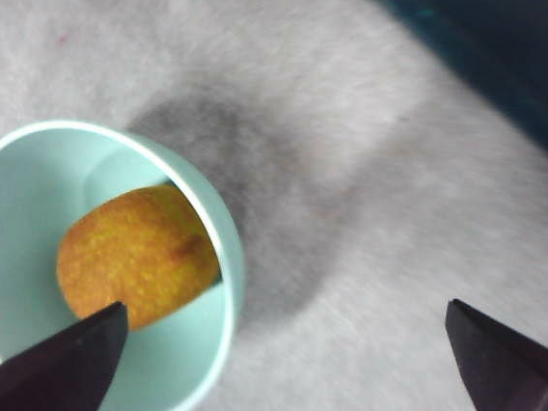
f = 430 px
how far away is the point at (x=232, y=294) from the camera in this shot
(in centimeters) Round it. 15 cm
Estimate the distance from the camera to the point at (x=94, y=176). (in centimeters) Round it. 22 cm
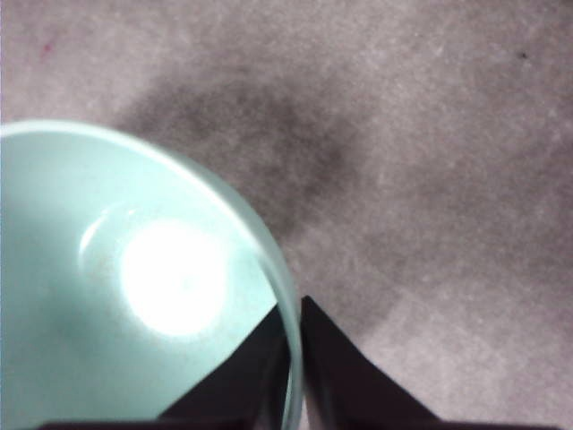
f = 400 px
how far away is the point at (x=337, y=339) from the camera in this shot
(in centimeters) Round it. 9 cm
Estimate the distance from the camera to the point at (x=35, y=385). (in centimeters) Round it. 13 cm
